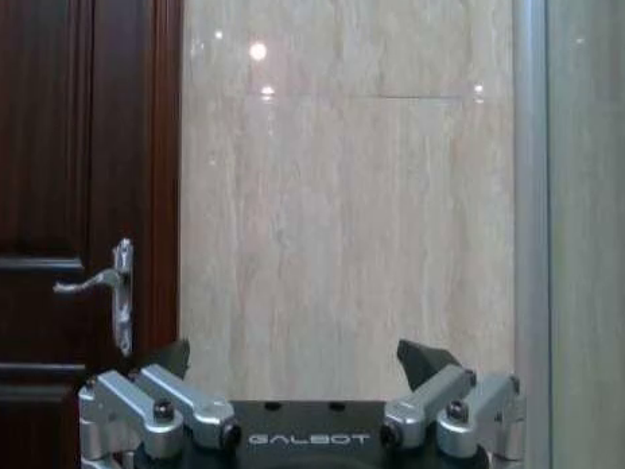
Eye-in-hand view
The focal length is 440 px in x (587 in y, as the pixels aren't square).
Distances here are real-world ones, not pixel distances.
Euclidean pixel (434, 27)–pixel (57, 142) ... 65 cm
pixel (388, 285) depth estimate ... 67 cm
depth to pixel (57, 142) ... 73 cm
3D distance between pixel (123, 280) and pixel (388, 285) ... 44 cm
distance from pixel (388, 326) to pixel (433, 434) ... 54 cm
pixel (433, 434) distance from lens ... 14 cm
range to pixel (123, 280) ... 72 cm
